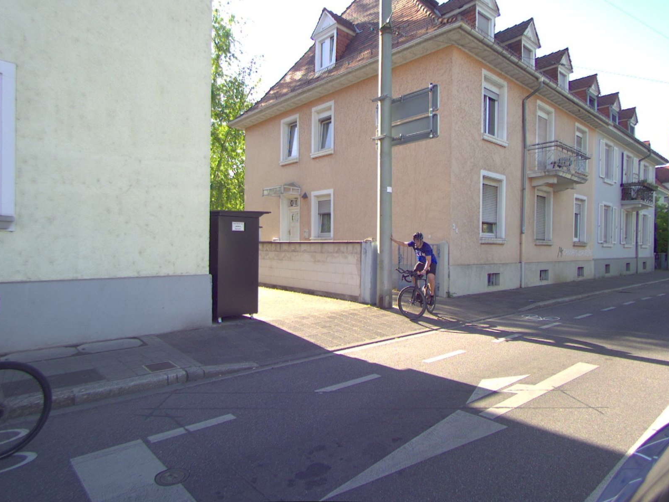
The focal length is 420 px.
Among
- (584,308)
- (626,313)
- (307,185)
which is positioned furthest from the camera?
(307,185)

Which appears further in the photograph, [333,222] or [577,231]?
[577,231]

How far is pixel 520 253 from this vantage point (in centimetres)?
1537

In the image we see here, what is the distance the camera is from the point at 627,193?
24.4m

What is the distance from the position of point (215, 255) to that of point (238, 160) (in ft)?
77.3

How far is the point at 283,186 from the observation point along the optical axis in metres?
16.8

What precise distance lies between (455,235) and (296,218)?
792cm

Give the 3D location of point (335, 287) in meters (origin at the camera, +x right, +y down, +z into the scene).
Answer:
(0.01, 0.92, 10.87)

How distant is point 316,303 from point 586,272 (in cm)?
1617

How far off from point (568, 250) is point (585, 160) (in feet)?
15.9

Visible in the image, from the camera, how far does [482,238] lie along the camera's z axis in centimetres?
1348

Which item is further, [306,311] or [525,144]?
[525,144]

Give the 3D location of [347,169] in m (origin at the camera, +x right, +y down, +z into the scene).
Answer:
(0.46, -2.89, 15.38)

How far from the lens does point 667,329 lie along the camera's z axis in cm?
819

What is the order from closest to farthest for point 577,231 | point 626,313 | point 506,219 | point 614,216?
point 626,313, point 506,219, point 577,231, point 614,216

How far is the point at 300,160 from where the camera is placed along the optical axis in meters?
17.5

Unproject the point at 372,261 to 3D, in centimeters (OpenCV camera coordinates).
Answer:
(90, 24, 994)

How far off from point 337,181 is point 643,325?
10.2 meters

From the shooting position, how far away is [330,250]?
11.0 meters

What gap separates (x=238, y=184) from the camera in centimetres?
3014

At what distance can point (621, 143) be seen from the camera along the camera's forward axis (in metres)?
23.4

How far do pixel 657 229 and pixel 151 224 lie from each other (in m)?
34.1

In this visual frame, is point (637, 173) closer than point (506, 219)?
No
